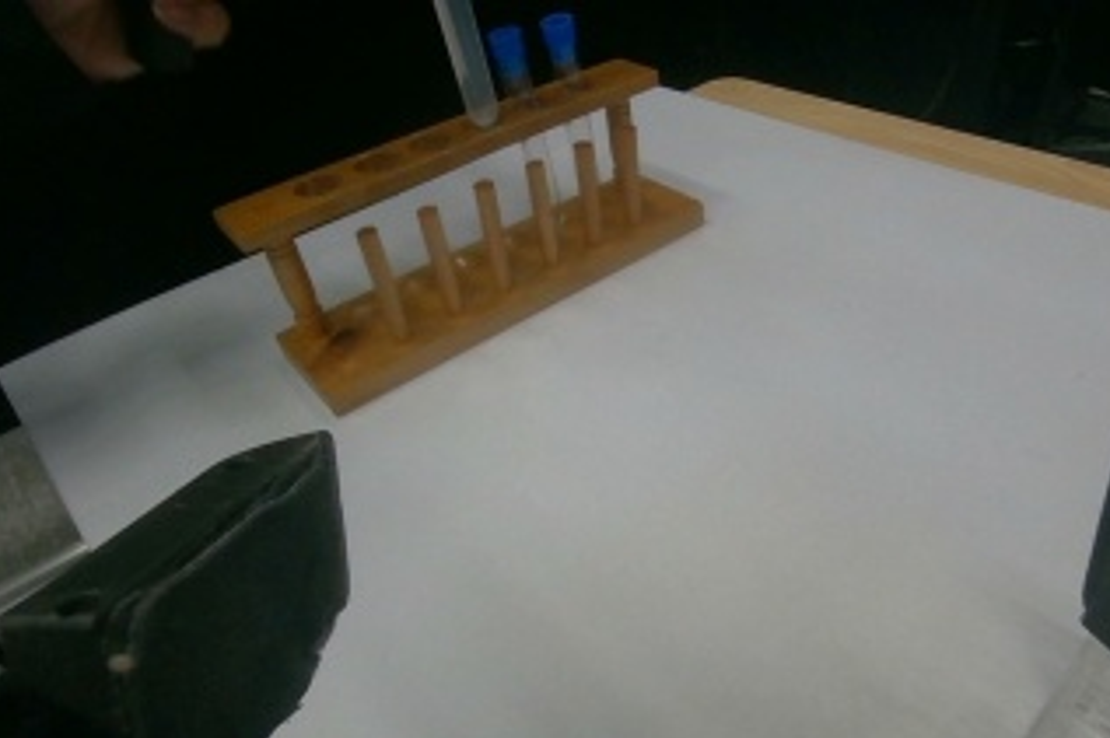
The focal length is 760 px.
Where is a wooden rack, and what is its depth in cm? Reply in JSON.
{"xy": [362, 344], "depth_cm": 37.2}
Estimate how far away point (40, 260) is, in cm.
96.8
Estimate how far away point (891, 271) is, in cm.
40.5
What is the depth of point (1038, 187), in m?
0.494
